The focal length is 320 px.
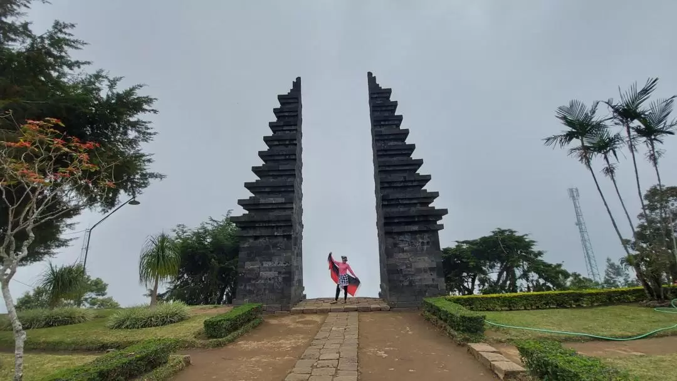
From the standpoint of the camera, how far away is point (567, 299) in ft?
40.1

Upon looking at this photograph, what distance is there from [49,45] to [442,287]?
1656 centimetres

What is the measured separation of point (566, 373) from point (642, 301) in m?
13.2

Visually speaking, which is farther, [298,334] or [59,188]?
[298,334]

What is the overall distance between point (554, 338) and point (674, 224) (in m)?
11.5

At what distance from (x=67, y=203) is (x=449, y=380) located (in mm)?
9005

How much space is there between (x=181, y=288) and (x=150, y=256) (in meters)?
11.8

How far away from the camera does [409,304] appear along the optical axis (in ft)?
40.3

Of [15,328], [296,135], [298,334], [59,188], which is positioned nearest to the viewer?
[15,328]

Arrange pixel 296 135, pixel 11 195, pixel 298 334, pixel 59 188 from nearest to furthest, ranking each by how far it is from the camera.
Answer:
pixel 59 188
pixel 298 334
pixel 11 195
pixel 296 135

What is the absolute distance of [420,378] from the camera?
5.18m

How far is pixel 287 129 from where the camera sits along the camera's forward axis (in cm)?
1652

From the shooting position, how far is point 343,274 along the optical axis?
13.1m

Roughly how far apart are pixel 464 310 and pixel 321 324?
4208 millimetres

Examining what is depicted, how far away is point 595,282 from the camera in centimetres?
1978

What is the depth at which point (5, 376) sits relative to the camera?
5.96m

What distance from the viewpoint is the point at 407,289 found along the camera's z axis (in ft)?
41.2

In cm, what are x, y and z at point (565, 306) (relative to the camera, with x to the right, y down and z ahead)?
(862, 440, 1220)

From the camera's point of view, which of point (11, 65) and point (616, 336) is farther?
point (11, 65)

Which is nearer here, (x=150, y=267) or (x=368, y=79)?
(x=150, y=267)

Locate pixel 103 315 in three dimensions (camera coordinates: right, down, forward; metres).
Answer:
(-9.54, 5.08, 13.04)

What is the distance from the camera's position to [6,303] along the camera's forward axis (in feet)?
17.5

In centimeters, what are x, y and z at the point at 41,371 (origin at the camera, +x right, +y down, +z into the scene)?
(-558, 339, 602)
